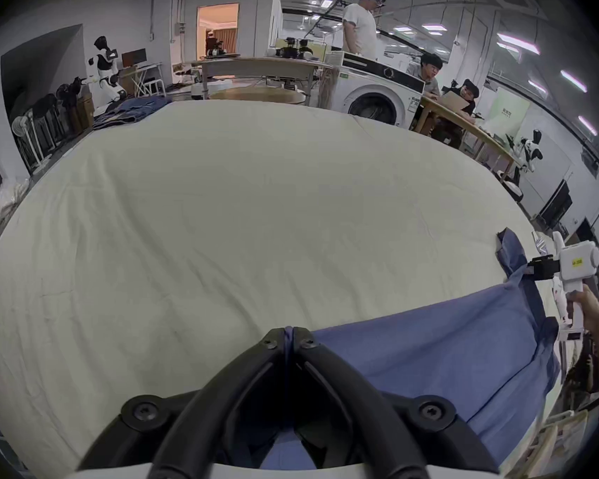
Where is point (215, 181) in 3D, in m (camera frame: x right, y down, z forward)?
(-0.123, -0.086, 0.270)

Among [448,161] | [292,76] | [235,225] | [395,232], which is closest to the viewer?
[235,225]

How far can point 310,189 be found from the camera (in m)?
0.294

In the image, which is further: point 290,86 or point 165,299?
point 290,86

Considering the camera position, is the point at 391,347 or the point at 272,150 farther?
the point at 272,150

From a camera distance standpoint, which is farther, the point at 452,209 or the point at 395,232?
the point at 452,209

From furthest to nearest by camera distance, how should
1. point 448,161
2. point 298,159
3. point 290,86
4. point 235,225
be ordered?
point 290,86, point 448,161, point 298,159, point 235,225

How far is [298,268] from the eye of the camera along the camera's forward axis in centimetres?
20.5

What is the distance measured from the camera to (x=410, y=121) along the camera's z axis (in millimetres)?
1111

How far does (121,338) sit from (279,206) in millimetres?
236

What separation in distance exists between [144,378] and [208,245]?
0.149 meters

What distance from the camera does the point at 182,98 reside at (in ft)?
8.402

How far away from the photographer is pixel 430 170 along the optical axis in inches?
18.43

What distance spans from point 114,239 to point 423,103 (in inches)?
66.18

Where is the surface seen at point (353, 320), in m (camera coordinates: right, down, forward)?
(0.053, 0.078, 0.179)

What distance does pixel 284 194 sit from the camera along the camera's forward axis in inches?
10.86

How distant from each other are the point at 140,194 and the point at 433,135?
103.18 inches

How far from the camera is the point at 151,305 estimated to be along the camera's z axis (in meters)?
0.147

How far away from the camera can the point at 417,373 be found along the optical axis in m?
0.141

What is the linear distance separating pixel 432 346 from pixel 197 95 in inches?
144.96

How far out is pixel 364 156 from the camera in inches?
16.42

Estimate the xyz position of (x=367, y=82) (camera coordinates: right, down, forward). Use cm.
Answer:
(41.9, -93.1, 91.5)

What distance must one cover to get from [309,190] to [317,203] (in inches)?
1.18
